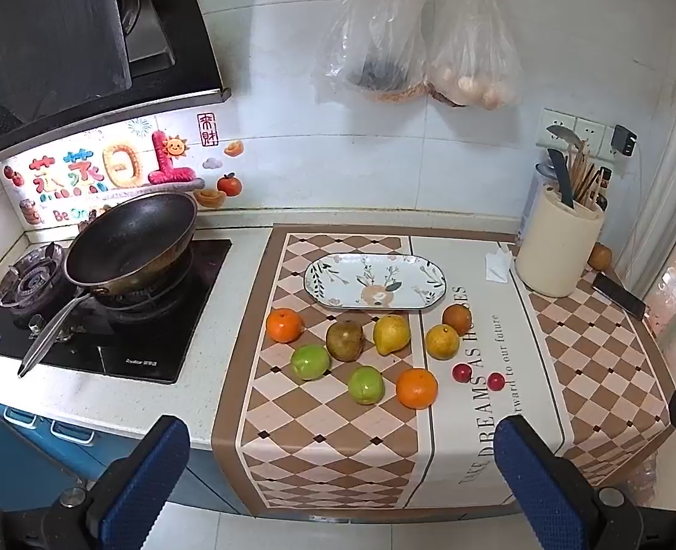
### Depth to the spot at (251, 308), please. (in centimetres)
~70.1 centimetres

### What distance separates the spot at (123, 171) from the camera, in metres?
~0.817 metres

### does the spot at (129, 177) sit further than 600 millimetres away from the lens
yes

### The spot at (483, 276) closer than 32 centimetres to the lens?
no

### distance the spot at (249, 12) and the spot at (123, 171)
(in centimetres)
~50.7 centimetres

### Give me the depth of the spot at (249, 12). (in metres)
~0.581 metres

